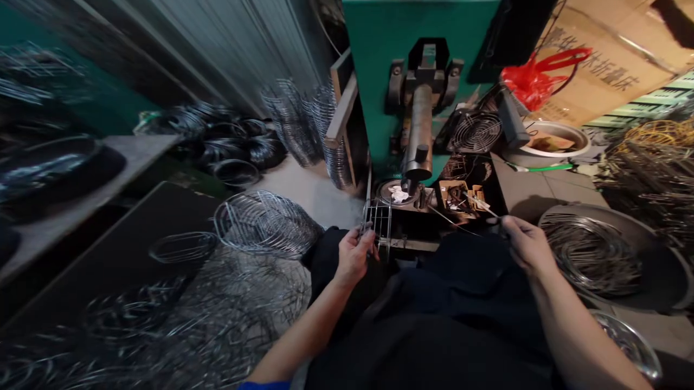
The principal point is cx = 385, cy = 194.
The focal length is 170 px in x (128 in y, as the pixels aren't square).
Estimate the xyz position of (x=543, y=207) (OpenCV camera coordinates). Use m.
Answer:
(0.659, 0.072, 0.707)

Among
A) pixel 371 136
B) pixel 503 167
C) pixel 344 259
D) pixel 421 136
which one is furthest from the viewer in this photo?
pixel 503 167

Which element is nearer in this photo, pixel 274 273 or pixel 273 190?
pixel 274 273

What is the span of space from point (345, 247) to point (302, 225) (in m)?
0.254

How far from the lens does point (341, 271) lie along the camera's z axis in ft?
0.990

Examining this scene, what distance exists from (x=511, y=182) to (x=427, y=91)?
26.55 inches

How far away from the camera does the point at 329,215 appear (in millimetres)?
1024

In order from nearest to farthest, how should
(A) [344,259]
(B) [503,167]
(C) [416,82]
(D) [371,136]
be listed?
(A) [344,259] < (C) [416,82] < (D) [371,136] < (B) [503,167]

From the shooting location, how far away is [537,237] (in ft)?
0.973

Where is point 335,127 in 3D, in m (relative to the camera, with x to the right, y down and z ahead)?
(-0.111, -0.198, 0.377)

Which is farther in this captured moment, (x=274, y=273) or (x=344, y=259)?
(x=274, y=273)

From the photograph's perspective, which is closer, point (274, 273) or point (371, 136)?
point (371, 136)

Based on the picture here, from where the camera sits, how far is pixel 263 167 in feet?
4.114

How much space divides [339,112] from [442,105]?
254 millimetres

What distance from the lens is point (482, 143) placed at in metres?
0.534

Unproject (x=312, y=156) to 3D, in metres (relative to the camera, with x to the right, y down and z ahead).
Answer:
(-0.514, -0.359, 1.208)

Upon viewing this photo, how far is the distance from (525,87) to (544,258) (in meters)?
0.545

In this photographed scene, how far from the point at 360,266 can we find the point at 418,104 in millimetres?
422

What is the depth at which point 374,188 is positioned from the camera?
95.9 centimetres

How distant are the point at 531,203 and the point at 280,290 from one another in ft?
4.203

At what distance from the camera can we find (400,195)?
0.845 m

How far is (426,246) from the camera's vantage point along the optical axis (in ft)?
2.688

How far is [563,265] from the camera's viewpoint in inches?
21.22
